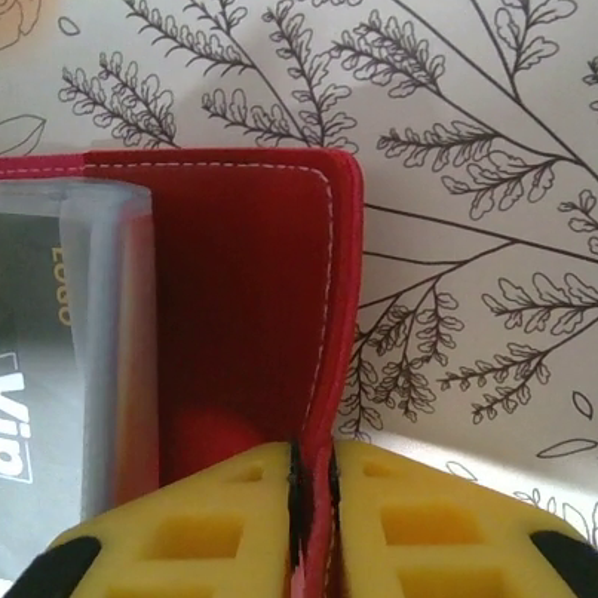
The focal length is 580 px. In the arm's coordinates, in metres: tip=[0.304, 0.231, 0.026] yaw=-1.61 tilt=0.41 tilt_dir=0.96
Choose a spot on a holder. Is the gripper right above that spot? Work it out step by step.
Holder: at (250, 294)
Going straight down, the gripper lands at: (313, 468)
Offset right in the picture ≈ -0.014 m
Offset up in the picture ≈ 0.024 m
Picture right, in the arm's axes = (cos(yaw), sin(yaw)) = (cos(-1.61), sin(-1.61)) = (-0.039, -0.999)
Picture up, in the arm's axes = (-sin(yaw), cos(yaw)) = (0.999, -0.039)
Move = offset right × picture right + offset up × picture up = -0.014 × (-0.039, -0.999) + 0.024 × (0.999, -0.039) = (0.025, 0.013) m
Goal = tip + move = (0.304, 0.231) + (0.025, 0.013) = (0.329, 0.244) m
Distance to move = √(0.025² + 0.013²) = 0.028 m
Lined up (within 0.02 m)? 0.028 ≥ 0.02, so no
